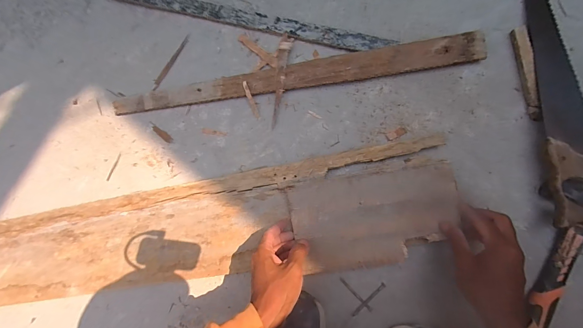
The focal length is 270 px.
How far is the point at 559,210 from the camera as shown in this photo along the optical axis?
37.9 cm

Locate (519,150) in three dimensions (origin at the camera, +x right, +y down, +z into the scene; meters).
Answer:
(0.367, -0.021, 0.430)

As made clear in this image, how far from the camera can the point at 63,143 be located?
0.560m

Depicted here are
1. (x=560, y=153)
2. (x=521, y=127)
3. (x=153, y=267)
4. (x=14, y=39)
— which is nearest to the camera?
(x=560, y=153)

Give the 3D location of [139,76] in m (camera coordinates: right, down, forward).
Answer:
(-0.307, -0.176, 0.539)

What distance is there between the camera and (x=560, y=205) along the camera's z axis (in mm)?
379

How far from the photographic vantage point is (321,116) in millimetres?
482

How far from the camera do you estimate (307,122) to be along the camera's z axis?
0.485m

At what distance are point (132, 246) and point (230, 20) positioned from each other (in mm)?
463

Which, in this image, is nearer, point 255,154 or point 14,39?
point 255,154

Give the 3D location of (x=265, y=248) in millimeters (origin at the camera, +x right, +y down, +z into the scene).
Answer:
(-36, 117, 370)

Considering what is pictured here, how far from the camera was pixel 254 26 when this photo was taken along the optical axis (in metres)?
0.505

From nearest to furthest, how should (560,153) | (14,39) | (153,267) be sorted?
(560,153), (153,267), (14,39)

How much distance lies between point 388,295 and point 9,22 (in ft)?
3.227

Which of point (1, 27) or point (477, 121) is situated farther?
point (1, 27)

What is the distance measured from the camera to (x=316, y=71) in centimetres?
47.0

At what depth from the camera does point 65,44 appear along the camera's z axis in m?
0.576

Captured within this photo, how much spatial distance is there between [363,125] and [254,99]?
0.664ft

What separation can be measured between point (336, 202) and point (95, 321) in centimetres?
53.6

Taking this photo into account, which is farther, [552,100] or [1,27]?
[1,27]

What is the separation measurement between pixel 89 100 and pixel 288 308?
0.568 m

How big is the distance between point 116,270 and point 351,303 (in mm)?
438

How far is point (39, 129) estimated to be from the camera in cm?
57.9
